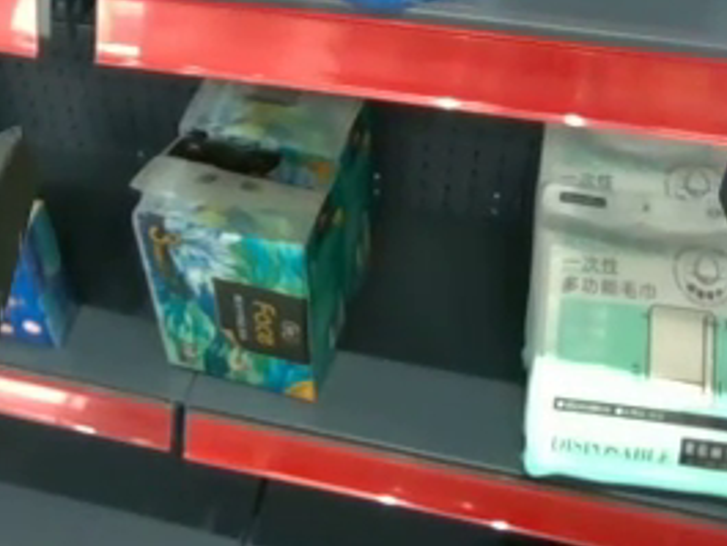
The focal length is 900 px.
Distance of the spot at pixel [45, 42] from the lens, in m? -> 0.449 m
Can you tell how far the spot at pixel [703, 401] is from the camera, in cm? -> 68.4 cm
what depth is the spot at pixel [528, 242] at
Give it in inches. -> 33.5 in
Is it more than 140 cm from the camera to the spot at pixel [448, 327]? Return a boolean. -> false
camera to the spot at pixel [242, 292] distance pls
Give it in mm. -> 642 mm
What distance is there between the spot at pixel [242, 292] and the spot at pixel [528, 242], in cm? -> 32.1 cm
